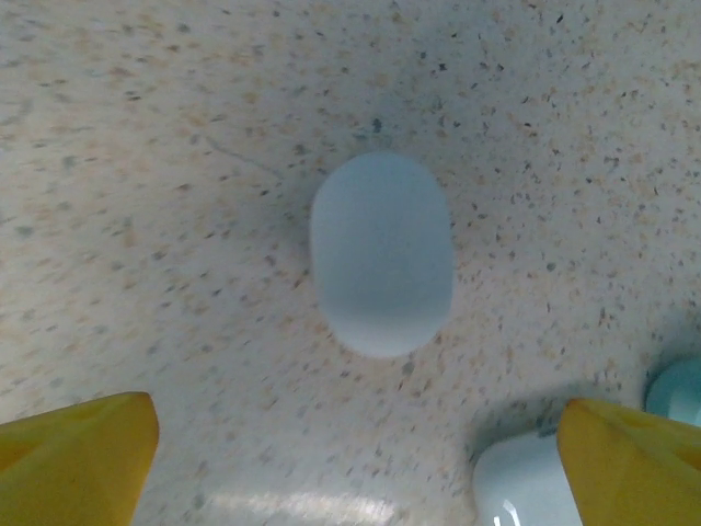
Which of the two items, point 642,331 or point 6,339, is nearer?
point 6,339

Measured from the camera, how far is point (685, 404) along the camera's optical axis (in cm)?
14.5

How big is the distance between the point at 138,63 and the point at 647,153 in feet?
0.583

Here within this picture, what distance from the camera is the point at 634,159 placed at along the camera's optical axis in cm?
15.3

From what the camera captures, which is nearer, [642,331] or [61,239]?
[61,239]

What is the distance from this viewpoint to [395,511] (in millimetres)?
153

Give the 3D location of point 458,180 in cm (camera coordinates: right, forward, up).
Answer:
(3.7, 14.7, 2.8)

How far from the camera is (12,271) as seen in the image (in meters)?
0.133

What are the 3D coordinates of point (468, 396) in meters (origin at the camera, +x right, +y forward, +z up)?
(0.042, 0.153, -0.048)

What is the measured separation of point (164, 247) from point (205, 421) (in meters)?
0.060

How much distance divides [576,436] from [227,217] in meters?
0.113

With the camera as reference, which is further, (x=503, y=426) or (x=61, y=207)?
(x=503, y=426)

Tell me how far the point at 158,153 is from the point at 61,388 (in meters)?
0.083

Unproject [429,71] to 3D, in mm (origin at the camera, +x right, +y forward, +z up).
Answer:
(27, 143, 64)

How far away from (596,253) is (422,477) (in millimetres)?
103

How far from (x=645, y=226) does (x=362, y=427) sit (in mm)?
127

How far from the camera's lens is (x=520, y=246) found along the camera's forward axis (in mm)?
151

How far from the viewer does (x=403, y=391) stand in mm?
150

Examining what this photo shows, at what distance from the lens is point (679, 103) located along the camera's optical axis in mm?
153

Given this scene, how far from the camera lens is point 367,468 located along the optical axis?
15.1 cm

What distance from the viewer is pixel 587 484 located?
81 millimetres
